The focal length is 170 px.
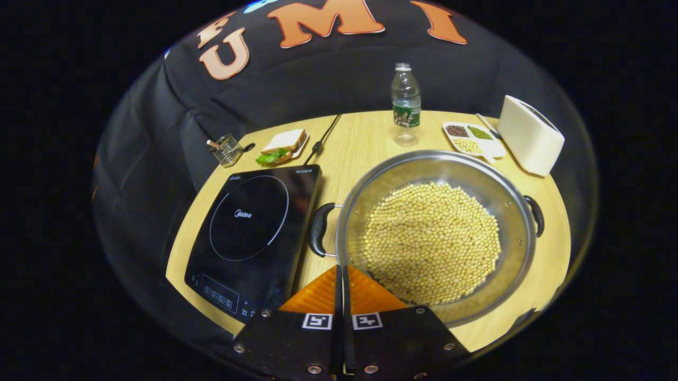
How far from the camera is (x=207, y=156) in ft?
2.112

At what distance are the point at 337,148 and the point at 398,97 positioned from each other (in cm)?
21.7

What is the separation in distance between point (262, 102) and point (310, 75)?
28.3 centimetres

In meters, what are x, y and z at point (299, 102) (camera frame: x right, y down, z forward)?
(-0.173, -0.445, 0.606)

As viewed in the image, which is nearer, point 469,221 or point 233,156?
point 469,221

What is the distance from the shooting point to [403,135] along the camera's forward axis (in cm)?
36.0

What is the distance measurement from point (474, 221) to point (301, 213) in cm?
27.7

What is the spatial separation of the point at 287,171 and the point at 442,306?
371 millimetres

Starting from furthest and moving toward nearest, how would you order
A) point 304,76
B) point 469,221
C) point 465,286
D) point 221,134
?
point 221,134 → point 304,76 → point 469,221 → point 465,286

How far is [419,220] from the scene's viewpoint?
23.4cm

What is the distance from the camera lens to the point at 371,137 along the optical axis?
43.2 cm

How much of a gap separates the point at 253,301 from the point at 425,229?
0.923ft

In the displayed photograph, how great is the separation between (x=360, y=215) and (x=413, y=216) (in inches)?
3.31

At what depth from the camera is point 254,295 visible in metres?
0.181

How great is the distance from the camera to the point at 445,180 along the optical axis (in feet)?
0.815

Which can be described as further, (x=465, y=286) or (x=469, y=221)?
(x=469, y=221)

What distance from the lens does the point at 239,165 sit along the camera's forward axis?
1.663 feet

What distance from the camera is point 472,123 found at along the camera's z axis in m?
0.379

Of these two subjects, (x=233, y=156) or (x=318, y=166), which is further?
(x=233, y=156)

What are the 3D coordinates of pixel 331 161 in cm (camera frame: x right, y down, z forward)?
(-2.1, -9.1, 40.2)

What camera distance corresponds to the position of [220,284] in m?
0.197

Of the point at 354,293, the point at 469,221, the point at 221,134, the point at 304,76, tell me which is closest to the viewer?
the point at 354,293

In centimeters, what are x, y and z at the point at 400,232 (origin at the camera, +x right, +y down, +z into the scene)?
(8.8, 6.3, 23.1)
